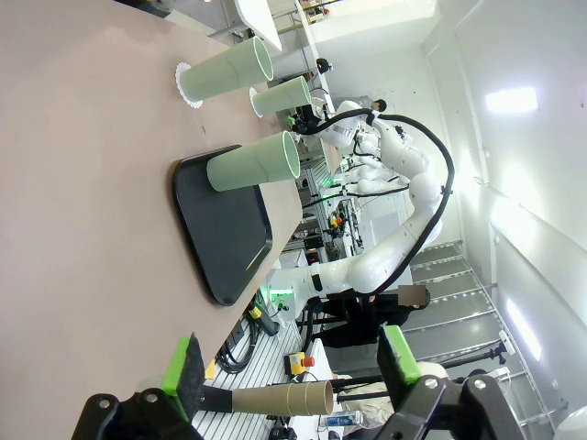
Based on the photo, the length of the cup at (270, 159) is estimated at 17.3 cm.
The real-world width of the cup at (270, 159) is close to 7.1 cm.
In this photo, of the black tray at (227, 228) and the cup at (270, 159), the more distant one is the black tray.
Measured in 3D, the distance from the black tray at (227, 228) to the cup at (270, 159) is 16.8 cm.
